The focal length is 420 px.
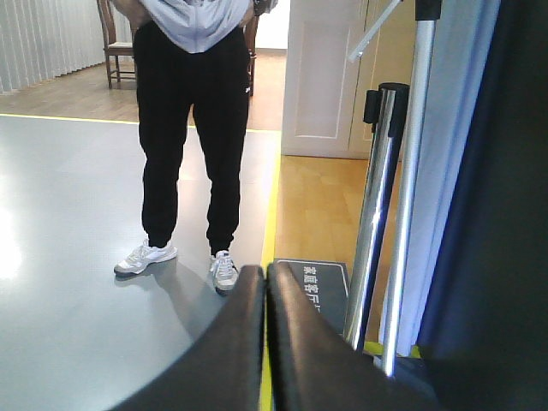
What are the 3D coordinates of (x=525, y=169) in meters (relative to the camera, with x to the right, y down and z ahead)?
(0.498, -0.032, 0.807)

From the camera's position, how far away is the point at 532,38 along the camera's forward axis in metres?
0.798

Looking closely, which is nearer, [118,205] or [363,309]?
[363,309]

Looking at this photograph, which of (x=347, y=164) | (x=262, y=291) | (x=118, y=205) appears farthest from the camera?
(x=347, y=164)

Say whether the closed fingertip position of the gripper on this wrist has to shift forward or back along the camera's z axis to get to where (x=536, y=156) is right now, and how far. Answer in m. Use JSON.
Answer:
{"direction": "forward", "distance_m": 0.654}

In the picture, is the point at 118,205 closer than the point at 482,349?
No

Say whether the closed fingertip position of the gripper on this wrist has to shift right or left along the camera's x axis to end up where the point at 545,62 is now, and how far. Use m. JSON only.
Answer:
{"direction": "right", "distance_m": 0.506}

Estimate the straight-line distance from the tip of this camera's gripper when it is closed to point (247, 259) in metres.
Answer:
1.695

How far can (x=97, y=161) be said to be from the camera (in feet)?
8.758

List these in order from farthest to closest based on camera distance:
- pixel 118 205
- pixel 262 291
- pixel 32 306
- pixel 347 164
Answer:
pixel 347 164 → pixel 118 205 → pixel 32 306 → pixel 262 291

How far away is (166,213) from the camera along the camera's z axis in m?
1.664

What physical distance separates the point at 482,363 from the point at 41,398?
3.632 ft

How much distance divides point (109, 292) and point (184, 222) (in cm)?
54.0

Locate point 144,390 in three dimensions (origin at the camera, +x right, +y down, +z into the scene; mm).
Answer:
(-17, 30, 62)

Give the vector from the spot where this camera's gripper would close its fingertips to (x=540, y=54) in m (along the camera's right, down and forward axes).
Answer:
(0.506, -0.273, 0.653)

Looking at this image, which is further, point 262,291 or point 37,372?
point 37,372

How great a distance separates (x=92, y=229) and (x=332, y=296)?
3.663ft

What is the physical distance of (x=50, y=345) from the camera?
1.302 meters

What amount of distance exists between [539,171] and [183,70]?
101.5cm

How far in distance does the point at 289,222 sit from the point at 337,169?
33.34 inches

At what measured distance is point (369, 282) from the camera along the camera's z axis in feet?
3.390

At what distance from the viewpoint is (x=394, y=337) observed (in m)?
0.754

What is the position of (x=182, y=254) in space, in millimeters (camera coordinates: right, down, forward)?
(-334, 281, 1751)

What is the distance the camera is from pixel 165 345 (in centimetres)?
131.6

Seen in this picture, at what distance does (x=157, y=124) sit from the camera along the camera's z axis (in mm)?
1458

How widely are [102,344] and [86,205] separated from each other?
0.983 meters

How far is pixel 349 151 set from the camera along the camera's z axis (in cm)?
315.0
